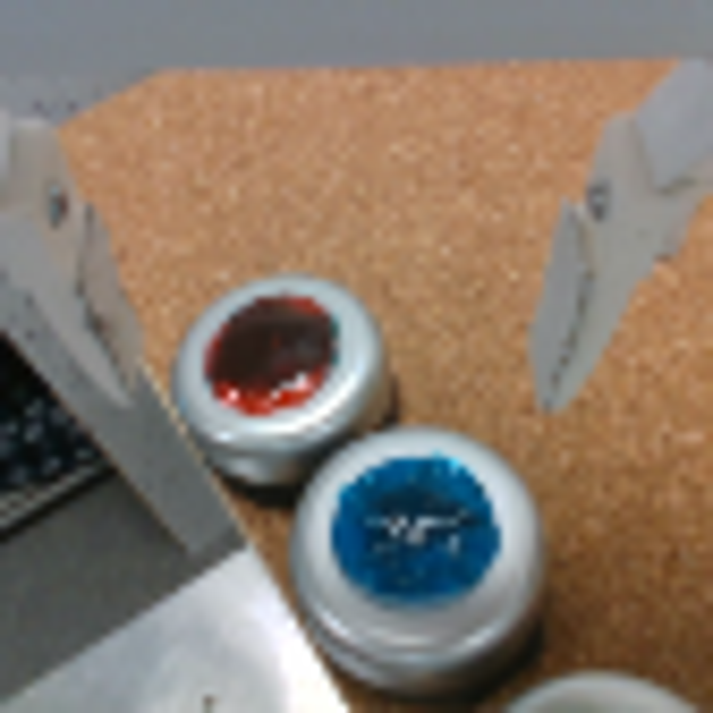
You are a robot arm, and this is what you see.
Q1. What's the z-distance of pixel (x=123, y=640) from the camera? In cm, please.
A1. Roughly 73.3 centimetres.

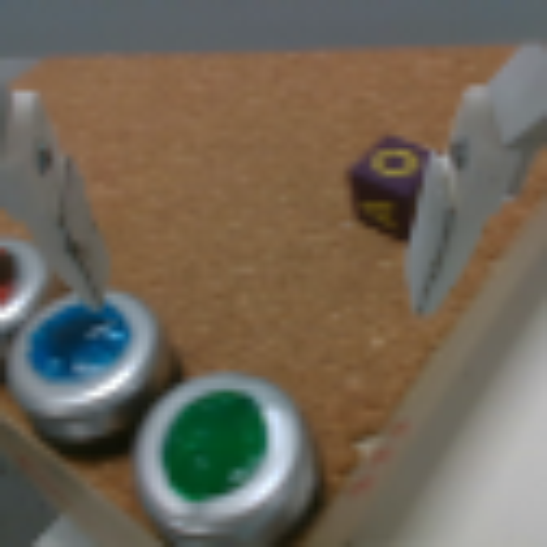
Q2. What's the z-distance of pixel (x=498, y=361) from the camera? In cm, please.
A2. Roughly 41.9 centimetres.

